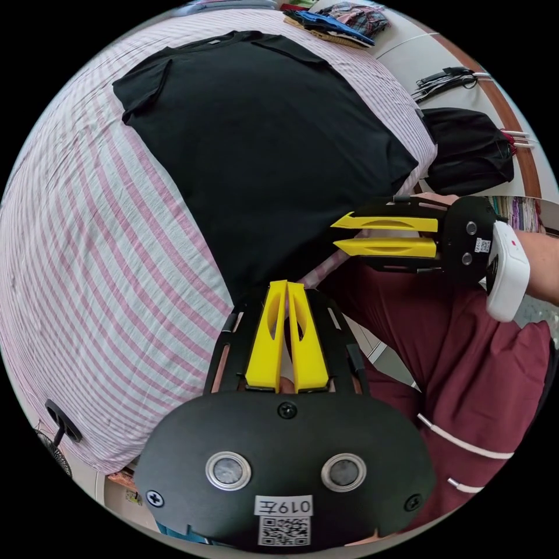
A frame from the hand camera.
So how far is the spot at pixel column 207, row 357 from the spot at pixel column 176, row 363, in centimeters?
5.0 centimeters
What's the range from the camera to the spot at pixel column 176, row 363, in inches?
7.7 inches
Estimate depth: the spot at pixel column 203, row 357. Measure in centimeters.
20.8 centimeters
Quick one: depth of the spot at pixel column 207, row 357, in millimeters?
210 millimeters
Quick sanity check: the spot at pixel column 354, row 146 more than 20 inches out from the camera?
no
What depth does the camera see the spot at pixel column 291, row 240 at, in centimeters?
22.0 centimeters
